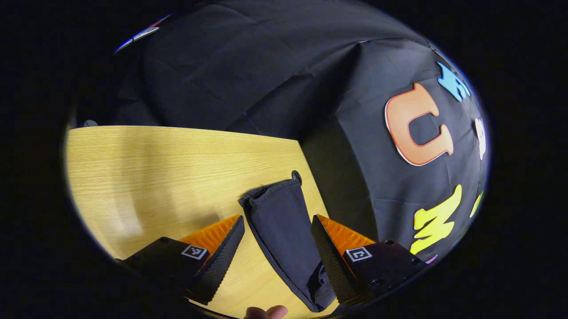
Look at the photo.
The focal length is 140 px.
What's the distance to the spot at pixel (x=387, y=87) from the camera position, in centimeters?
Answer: 31.4 centimeters.
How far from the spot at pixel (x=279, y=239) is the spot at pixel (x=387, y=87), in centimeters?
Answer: 58.3 centimeters.
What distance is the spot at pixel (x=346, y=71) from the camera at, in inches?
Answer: 14.2 inches.
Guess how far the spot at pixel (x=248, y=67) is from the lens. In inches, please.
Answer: 14.1 inches.
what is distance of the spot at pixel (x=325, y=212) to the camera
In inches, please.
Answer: 19.3 inches.
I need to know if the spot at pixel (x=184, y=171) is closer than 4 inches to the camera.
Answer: No.
